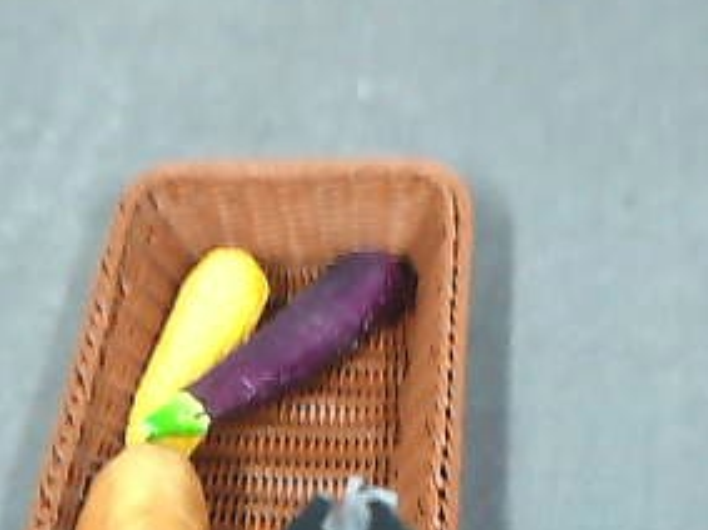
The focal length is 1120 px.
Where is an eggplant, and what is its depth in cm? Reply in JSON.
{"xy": [369, 286], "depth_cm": 57.9}
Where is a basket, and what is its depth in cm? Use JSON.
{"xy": [379, 418], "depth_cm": 57.4}
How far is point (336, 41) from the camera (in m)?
0.75
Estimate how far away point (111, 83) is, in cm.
74.6
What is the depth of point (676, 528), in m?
0.54
